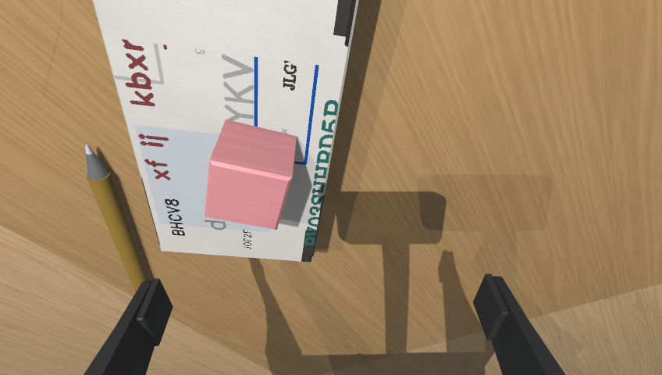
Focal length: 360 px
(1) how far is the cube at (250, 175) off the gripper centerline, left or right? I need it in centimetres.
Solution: left by 2.1 cm
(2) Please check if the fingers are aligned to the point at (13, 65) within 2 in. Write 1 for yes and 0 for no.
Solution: 0
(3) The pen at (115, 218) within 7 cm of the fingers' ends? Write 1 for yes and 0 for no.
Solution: 0
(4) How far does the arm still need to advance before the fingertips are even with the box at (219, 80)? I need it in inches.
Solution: approx. 1.3 in
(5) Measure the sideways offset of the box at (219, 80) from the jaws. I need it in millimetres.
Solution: left by 31 mm
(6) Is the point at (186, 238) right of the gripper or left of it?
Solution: left
